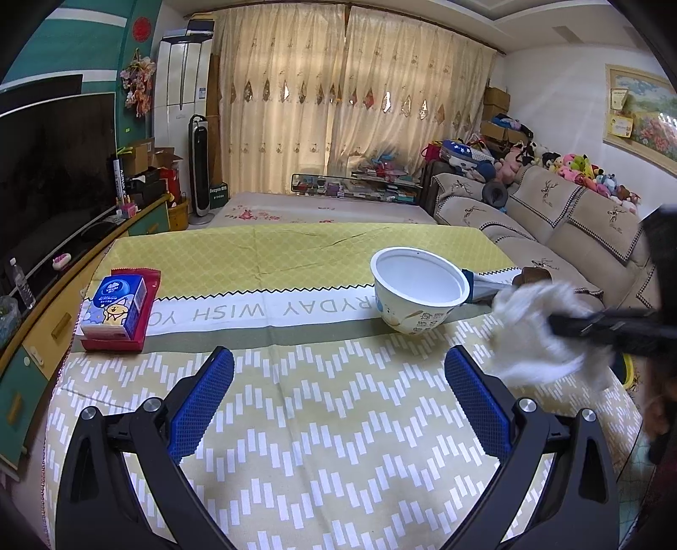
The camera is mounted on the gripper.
camera distance: the surface at column 248, row 387 less than the surface at column 347, row 88? Answer: Yep
The surface at column 257, row 127 vs the surface at column 383, row 322: is the first one nearer the camera? Answer: Nope
If you measured straight from the surface at column 383, row 322 to the surface at column 156, row 369 with a ruler, what would you get in cm? Roughly is fine. Answer: Approximately 21 cm
